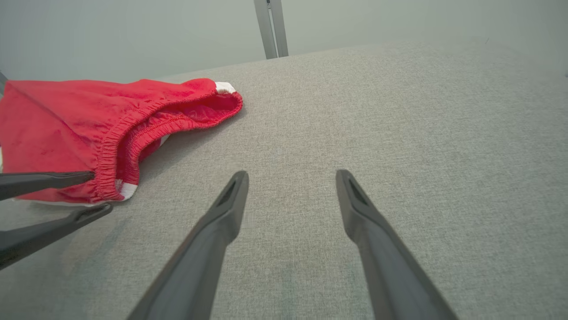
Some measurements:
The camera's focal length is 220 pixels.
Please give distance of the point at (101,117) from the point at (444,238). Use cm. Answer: 33.0
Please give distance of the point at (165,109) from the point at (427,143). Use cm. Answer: 28.2
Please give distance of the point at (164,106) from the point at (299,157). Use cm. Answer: 15.9
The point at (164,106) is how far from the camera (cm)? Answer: 24.1
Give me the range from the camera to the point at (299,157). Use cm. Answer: 23.0
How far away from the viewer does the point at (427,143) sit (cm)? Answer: 21.9
